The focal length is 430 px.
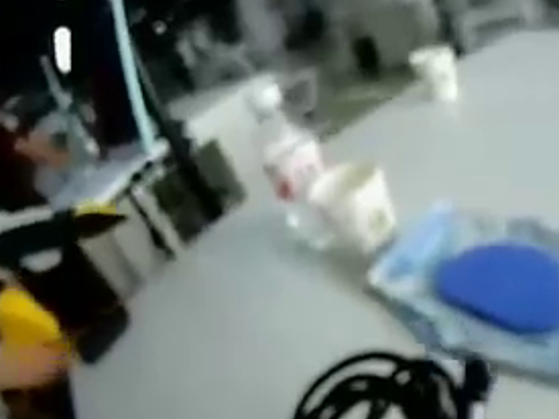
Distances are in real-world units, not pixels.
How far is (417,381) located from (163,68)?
5005mm

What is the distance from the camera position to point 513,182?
1.274 feet

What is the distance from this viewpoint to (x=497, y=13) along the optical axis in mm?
2358

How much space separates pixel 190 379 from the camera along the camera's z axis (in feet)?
1.289

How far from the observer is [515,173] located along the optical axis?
40.0 cm

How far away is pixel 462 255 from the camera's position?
1.035 ft

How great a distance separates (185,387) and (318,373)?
0.487ft

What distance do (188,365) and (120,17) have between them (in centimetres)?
47.1

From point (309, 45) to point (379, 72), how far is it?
39.54 inches

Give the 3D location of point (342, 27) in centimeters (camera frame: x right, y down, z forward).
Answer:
(54.6, -194.9, 434.6)

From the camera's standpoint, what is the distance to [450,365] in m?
0.253

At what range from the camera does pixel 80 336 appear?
1.874 feet

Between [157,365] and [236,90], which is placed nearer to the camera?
[157,365]

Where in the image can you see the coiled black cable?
(366, 399)

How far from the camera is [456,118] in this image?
1.922 feet

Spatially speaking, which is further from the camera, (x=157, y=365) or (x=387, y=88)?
(x=387, y=88)

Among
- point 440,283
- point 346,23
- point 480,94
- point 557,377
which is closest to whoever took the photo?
point 557,377

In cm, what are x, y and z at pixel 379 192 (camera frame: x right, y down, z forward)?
(8.4, -1.5, 36.0)
